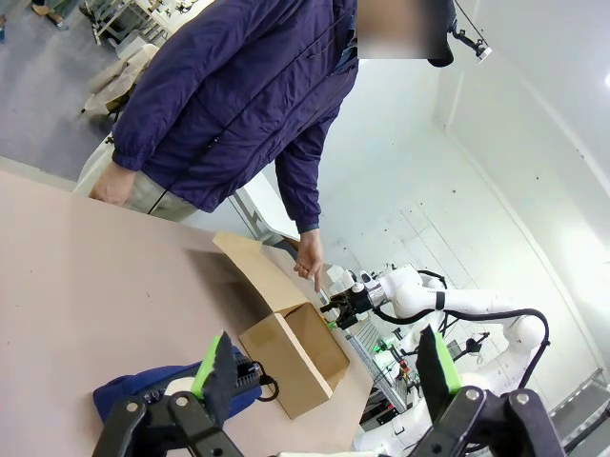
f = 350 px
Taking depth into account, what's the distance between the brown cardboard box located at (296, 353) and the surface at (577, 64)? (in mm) About 1988 mm
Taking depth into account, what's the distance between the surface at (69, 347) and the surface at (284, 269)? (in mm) About 865 mm
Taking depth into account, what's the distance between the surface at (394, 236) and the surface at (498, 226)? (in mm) About 1138 mm
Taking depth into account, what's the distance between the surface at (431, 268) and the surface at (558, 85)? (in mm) About 2221 mm
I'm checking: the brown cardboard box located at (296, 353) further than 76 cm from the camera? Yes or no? No
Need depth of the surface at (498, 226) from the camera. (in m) About 3.216 m
